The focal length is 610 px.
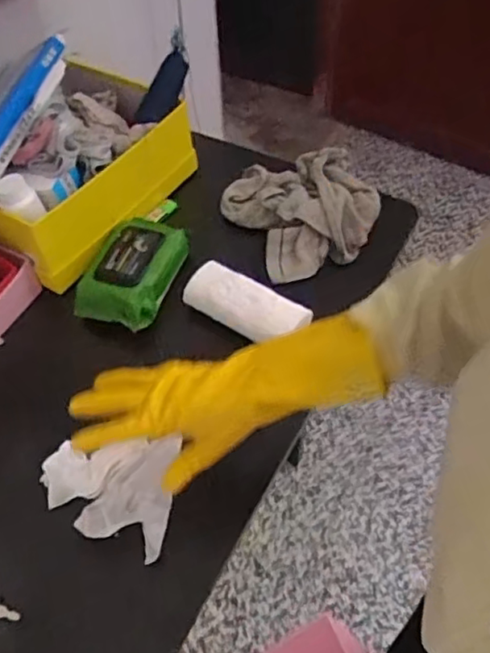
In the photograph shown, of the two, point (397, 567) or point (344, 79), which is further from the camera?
point (344, 79)

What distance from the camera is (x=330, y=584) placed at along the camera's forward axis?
49.46 inches

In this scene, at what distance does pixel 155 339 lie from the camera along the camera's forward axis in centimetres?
75.3

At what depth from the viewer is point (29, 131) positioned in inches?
29.54

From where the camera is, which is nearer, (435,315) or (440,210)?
(435,315)

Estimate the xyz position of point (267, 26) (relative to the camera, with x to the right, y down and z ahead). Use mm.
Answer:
(81, -1089, 2161)

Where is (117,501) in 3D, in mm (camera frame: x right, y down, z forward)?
(-125, 172, 605)

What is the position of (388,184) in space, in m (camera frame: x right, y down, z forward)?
(0.479, -0.477, 2.017)

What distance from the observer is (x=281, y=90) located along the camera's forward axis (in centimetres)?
230.0

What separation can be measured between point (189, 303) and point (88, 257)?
6.25 inches

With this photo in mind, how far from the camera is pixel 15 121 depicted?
72.5cm

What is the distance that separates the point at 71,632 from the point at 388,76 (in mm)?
2348

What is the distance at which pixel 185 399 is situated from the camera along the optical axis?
1.724 ft

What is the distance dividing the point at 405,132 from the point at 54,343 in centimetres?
180.6

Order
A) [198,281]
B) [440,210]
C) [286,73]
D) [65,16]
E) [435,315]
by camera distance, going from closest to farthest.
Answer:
[435,315] < [198,281] < [65,16] < [440,210] < [286,73]

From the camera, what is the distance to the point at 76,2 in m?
1.13

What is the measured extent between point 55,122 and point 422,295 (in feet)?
1.65

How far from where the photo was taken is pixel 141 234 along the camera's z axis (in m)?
0.76

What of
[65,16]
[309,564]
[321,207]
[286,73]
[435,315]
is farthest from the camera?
[286,73]

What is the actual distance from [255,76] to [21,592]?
80.21 inches

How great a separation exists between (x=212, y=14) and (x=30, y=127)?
2.968ft

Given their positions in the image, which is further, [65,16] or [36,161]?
[65,16]

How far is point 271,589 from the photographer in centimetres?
125.7
